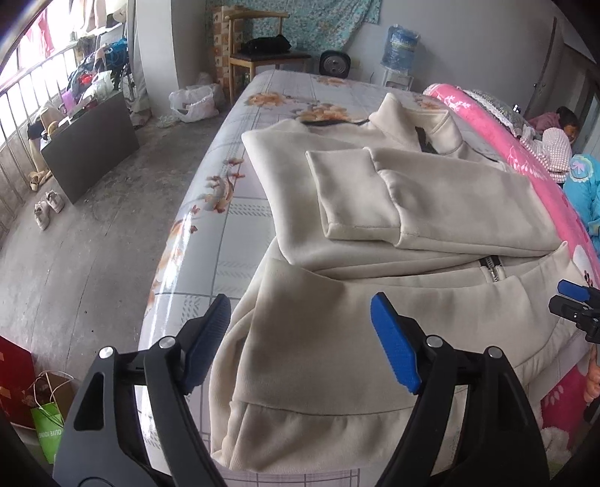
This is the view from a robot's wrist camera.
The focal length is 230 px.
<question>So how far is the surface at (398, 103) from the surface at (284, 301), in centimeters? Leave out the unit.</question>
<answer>32</answer>
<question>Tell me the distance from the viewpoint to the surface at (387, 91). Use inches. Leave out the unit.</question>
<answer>20</answer>
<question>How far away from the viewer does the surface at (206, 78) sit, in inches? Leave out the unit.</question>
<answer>51</answer>
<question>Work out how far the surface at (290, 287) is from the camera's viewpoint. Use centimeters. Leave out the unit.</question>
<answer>13</answer>
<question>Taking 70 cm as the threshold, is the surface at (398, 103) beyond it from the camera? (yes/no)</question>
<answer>no</answer>
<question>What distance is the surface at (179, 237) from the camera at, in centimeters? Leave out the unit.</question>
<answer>18</answer>
